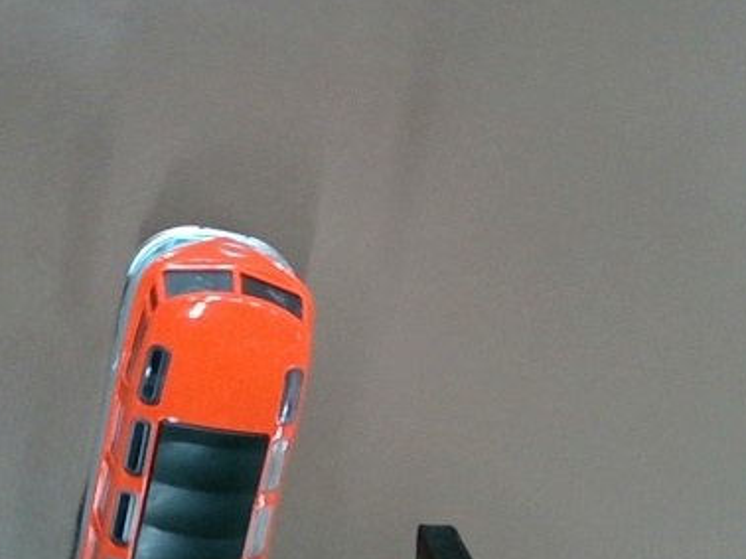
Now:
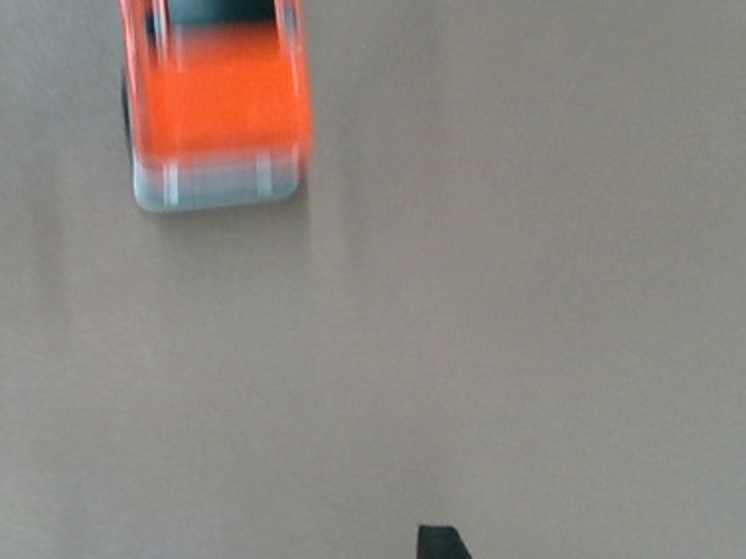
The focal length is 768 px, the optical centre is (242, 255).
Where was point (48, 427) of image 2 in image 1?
out of view
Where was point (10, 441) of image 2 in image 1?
out of view
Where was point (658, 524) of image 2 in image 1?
out of view
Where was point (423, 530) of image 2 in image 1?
on the gripper
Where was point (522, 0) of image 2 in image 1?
[517, 503]
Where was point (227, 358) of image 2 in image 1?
out of view
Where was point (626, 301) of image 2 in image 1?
out of view
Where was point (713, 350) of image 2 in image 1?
out of view
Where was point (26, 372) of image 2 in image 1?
out of view
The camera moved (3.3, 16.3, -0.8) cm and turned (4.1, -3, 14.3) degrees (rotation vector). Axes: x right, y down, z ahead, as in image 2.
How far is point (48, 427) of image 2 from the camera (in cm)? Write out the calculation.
Match in image 1: out of view, so can't triangulate
Depth by eye: about 23.7 cm
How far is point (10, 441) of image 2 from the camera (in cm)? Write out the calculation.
Match in image 1: out of view, so can't triangulate
Depth by eye: about 23.5 cm
